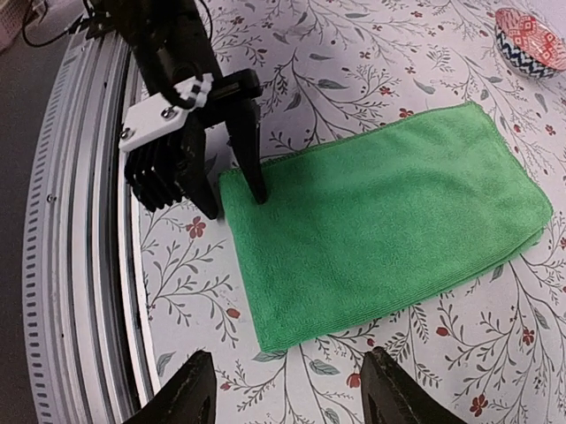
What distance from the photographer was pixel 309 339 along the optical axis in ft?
0.704

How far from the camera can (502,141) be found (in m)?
0.240

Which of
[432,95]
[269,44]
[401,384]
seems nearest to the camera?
[401,384]

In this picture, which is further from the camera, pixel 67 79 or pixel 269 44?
pixel 67 79

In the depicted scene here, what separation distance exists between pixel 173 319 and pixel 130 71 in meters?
0.316

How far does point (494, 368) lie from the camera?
187mm

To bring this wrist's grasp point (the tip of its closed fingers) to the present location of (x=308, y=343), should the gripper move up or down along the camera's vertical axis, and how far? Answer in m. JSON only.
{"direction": "down", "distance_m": 0.049}

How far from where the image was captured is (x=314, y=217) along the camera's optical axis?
235mm

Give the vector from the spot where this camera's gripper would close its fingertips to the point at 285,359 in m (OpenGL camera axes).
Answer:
(-0.001, -0.062, -0.118)

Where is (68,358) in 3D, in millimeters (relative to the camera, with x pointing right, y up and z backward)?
(-211, -145, -218)

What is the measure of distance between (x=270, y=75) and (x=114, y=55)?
0.253m

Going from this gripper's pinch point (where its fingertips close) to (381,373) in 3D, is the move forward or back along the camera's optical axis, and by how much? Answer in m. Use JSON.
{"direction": "back", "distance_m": 0.018}

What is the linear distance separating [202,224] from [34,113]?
36.5 cm

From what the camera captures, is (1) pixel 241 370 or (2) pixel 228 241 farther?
(2) pixel 228 241

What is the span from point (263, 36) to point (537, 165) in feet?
1.160

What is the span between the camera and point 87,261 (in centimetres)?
25.1

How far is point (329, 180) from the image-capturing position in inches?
9.59

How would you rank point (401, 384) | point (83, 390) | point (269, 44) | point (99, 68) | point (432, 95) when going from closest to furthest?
point (401, 384)
point (83, 390)
point (432, 95)
point (269, 44)
point (99, 68)

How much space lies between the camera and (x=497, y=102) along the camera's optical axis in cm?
27.4

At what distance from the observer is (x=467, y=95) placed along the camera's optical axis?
27.9 cm

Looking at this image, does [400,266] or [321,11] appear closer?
[400,266]

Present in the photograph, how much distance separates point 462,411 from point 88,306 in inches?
13.62

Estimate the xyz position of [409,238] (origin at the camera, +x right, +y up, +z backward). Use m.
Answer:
(0.098, -0.022, -0.220)

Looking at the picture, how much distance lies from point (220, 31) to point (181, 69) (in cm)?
22.1

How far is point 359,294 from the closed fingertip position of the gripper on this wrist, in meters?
0.128

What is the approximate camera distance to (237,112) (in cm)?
18.7

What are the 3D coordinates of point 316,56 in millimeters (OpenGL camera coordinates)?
(36, 173, -310)
